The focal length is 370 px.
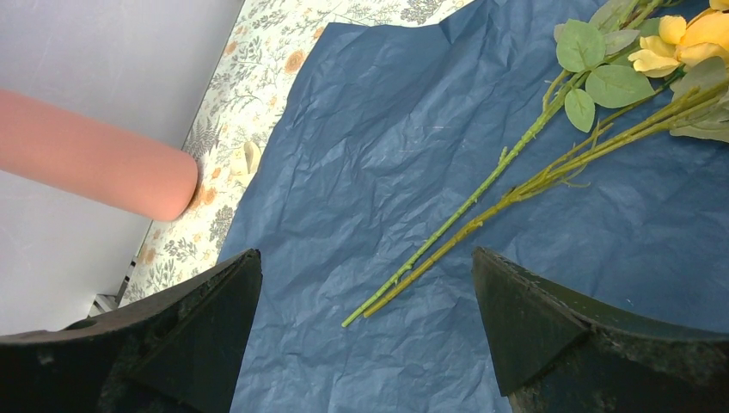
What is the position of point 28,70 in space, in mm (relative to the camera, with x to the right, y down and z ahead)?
(-531, -220, 576)

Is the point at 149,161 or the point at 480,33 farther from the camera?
the point at 149,161

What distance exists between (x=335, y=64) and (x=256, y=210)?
206 millimetres

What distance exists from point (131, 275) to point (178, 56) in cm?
42.3

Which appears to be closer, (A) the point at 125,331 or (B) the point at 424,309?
(A) the point at 125,331

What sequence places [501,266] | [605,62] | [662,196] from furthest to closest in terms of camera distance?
[605,62]
[662,196]
[501,266]

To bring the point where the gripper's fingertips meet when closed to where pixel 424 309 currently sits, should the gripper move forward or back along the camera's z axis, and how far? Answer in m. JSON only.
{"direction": "forward", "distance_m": 0.158}

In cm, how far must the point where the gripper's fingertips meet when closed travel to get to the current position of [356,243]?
22.2

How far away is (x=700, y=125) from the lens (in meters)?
0.218

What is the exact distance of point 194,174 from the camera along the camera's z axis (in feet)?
1.959

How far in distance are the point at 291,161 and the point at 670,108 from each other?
36.3 centimetres

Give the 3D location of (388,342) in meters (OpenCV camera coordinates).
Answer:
(0.017, 0.114, 0.320)

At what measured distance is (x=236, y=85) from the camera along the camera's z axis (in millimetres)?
636

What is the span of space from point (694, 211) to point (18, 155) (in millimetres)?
672

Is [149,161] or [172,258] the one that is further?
[172,258]

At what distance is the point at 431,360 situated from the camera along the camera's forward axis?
0.955ft

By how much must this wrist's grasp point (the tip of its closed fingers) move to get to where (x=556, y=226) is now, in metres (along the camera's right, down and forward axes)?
(0.137, -0.007, 0.117)

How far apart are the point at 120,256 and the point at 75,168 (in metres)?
0.302

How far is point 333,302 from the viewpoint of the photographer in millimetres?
367

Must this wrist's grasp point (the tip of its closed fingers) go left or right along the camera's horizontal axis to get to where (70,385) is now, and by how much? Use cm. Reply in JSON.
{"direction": "left", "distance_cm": 4.4}

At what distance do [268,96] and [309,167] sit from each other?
0.626ft

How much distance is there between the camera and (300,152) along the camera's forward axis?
1.491 ft

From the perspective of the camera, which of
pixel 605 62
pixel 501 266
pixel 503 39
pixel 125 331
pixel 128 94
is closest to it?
pixel 125 331

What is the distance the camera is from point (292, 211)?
17.23 inches

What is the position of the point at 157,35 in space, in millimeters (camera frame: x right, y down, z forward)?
(-392, -326, 685)

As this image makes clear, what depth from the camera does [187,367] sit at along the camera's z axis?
0.090 meters

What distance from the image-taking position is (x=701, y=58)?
224mm
